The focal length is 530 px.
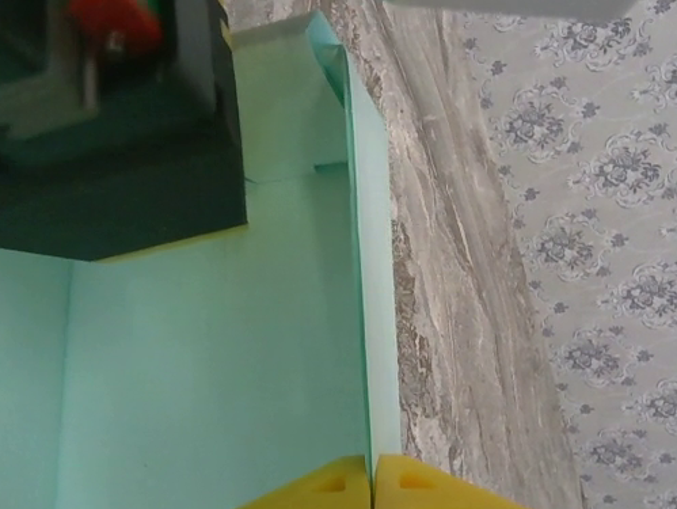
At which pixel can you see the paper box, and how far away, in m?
(204, 364), 0.137 m

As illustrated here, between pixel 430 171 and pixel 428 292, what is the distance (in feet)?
0.283

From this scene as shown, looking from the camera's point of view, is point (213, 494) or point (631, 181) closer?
point (213, 494)

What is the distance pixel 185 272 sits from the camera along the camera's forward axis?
0.141 m

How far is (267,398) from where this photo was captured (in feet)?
0.426

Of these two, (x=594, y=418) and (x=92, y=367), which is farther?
(x=594, y=418)

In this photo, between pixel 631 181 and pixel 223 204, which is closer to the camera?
pixel 223 204

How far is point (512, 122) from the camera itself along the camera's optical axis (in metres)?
0.471

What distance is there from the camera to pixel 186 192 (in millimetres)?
92

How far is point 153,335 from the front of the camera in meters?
0.141

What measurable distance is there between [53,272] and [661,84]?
1.433 ft

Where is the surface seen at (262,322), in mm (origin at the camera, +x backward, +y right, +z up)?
(-133, -19, -17)

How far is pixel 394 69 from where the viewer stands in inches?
13.61

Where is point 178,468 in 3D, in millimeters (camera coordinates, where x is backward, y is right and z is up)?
(-133, -41, -54)

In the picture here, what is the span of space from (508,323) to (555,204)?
12.5 cm

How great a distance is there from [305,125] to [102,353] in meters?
0.083

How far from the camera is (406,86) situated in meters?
0.356

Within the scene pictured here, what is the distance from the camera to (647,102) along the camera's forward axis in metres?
0.411
